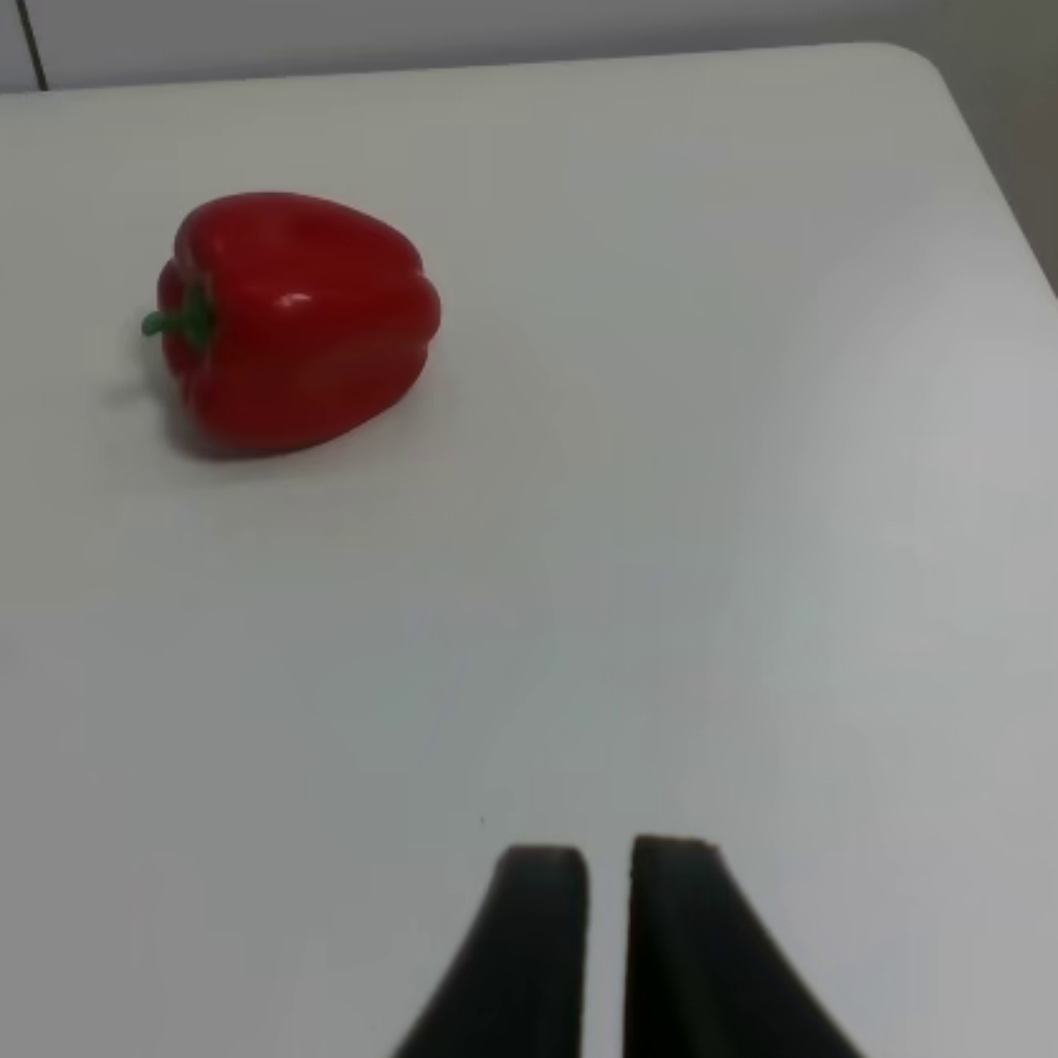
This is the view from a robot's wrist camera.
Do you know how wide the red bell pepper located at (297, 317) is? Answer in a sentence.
It's about 9.0 cm across.
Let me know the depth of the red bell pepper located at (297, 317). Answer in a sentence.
It's about 48.3 cm away.
